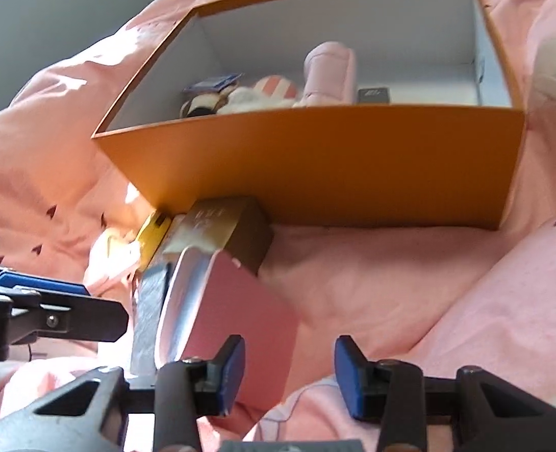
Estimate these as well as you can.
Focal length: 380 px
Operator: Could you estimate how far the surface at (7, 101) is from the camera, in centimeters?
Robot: about 119.6 centimeters
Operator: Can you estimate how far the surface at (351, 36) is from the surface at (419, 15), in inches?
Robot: about 3.0 inches
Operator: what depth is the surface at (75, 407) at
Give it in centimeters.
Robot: about 6.8 centimeters
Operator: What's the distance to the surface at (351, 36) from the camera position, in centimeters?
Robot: about 36.8 centimeters
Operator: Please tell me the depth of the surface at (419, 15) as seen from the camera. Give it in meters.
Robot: about 0.321 meters
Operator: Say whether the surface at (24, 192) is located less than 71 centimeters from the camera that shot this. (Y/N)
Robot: Y
